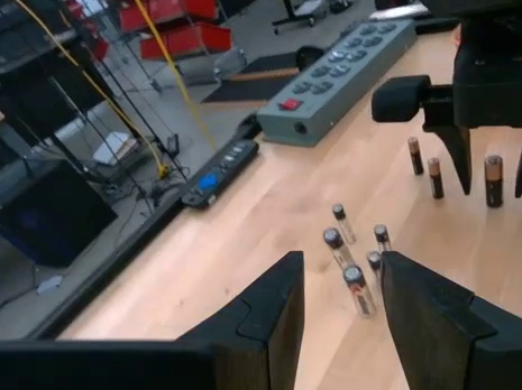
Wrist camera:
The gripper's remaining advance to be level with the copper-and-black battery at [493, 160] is 201 mm.
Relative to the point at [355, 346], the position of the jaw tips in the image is higher.
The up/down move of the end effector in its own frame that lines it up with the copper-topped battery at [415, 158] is 28 mm down.
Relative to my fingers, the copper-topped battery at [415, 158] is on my right.
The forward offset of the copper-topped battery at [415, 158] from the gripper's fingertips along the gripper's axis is 284 mm.
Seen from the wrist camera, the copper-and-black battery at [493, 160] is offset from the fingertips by 143 mm to the right.
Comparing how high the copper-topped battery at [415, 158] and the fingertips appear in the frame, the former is higher.
